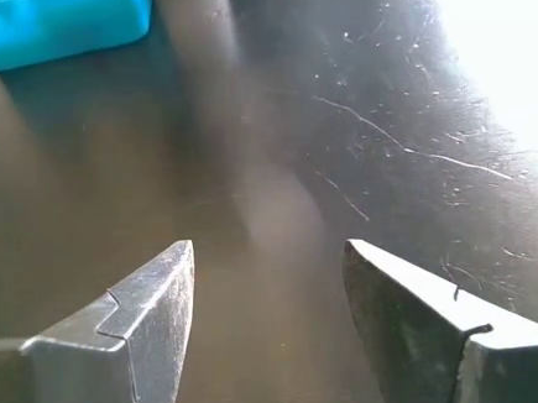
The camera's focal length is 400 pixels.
[request] Ignoring left-right and up-down, how far ahead of the fingers along the gripper's axis is the blue basket at <31, 14>? A rough figure will do.
[reply] 29 cm
[request] Does the blue basket at <31, 14> lie left or right of the jaws?
[reply] left
